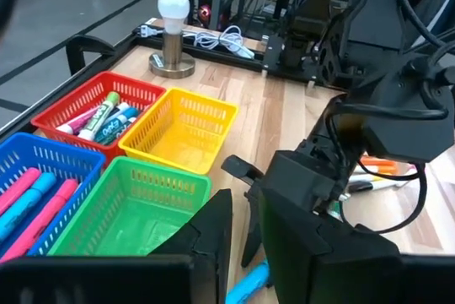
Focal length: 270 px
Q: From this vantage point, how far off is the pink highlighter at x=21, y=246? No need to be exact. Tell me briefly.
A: Close to 260 millimetres.
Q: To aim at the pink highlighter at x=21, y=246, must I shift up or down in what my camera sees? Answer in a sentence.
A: The answer is down.
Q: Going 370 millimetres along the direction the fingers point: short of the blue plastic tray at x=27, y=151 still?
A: no
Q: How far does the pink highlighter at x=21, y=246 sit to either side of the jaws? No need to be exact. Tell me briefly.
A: 204 millimetres left or so.
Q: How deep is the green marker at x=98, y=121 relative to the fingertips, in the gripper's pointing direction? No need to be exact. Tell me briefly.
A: Roughly 277 millimetres ahead of the tips.
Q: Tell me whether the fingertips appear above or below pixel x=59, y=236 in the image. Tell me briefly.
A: In the image, the fingertips are above pixel x=59, y=236.
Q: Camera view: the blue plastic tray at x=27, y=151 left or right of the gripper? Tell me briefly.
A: left
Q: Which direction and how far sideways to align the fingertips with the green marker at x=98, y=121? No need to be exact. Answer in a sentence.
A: It comes to 185 millimetres left.
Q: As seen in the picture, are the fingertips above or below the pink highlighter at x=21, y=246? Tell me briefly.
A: In the picture, the fingertips are above the pink highlighter at x=21, y=246.
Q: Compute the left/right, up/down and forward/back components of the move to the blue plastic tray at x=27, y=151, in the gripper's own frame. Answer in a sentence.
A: Go 241 millimetres left, 50 millimetres down and 204 millimetres forward.
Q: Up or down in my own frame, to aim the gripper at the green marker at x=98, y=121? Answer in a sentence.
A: In the tool frame, the vertical direction toward the green marker at x=98, y=121 is down.
